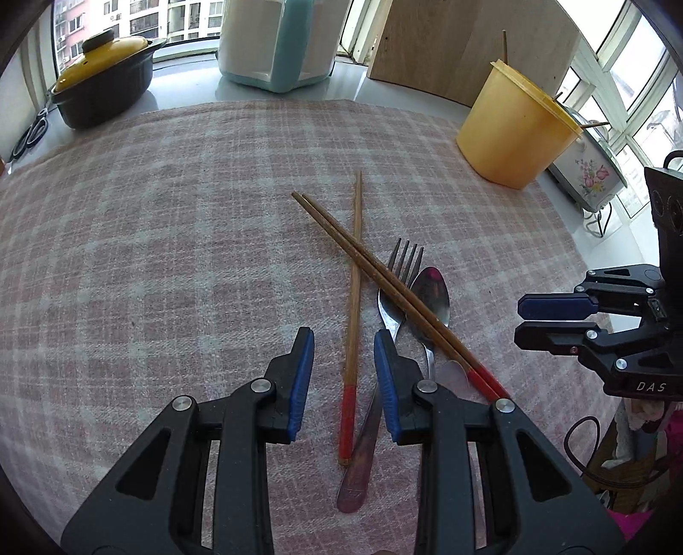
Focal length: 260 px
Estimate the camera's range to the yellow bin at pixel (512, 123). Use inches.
8.5 inches.
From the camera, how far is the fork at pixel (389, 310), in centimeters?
16.7 centimeters.
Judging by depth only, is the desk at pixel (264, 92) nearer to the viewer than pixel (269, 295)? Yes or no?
No.
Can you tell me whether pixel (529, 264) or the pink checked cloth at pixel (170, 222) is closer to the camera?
The pink checked cloth at pixel (170, 222).
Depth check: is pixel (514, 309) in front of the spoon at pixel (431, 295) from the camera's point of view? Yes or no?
No.
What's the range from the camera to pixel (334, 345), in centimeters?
15.0 centimeters.
